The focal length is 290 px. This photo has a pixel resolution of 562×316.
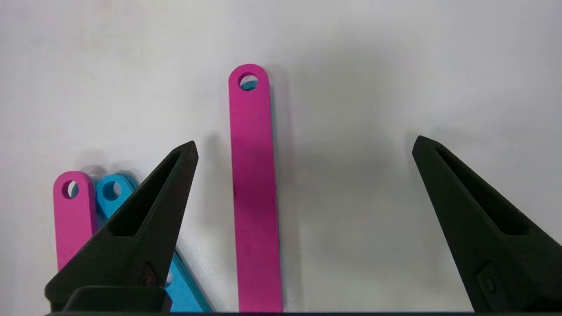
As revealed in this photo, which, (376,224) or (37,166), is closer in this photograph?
(376,224)

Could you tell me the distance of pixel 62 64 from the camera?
164mm

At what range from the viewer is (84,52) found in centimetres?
16.3

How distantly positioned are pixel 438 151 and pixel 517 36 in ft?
0.285

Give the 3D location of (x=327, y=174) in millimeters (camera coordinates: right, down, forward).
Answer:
(22, 6, 142)

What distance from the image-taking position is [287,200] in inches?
5.60

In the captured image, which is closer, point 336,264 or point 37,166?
point 336,264

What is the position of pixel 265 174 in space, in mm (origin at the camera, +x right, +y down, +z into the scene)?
(-8, 6, 136)

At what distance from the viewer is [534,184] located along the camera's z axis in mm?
132

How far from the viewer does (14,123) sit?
0.162 metres

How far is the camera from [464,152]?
0.137m

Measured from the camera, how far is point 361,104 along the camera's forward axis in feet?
0.474

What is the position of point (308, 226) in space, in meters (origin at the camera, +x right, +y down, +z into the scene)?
(0.012, 0.031, 0.140)

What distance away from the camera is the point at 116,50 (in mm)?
161

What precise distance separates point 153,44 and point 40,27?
0.073m

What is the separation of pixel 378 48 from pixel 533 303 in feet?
0.404

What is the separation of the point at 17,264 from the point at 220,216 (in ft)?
0.375

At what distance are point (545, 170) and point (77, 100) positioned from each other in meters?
0.244

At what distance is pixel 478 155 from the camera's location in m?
0.136

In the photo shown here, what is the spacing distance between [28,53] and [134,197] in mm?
148

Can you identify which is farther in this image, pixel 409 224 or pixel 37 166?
pixel 37 166
